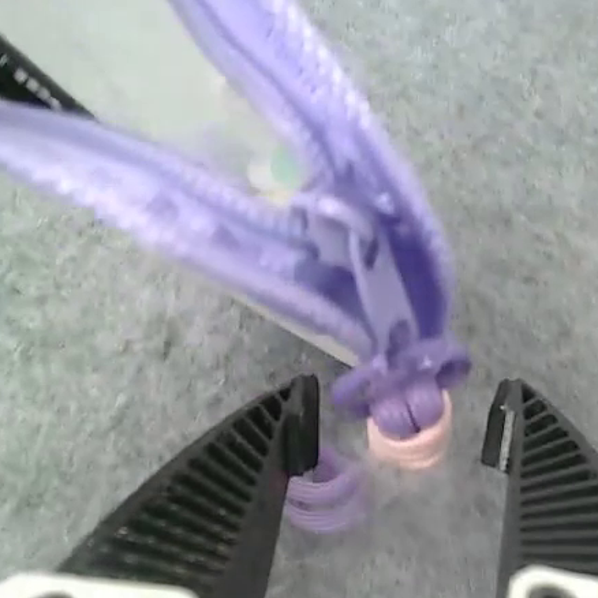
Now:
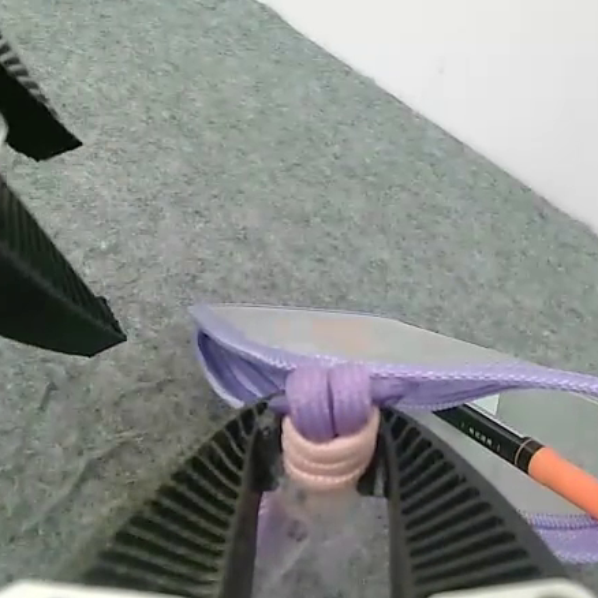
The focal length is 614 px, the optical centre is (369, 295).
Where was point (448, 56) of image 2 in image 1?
out of view
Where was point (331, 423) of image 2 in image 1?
moved
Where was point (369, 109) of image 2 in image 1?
[576, 33]
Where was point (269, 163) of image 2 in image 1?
[450, 143]
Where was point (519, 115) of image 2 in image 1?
out of view
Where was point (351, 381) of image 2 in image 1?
moved
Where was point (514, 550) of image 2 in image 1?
on the gripper
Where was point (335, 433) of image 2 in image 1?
moved
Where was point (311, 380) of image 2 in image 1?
moved
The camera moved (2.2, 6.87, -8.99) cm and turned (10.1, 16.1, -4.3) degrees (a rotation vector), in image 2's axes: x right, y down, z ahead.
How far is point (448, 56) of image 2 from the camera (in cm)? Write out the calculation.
In image 1: out of view, so can't triangulate
Depth ≈ 48.1 cm
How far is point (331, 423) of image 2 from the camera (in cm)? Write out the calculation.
In image 1: it moved, so can't triangulate
Depth ≈ 11.5 cm
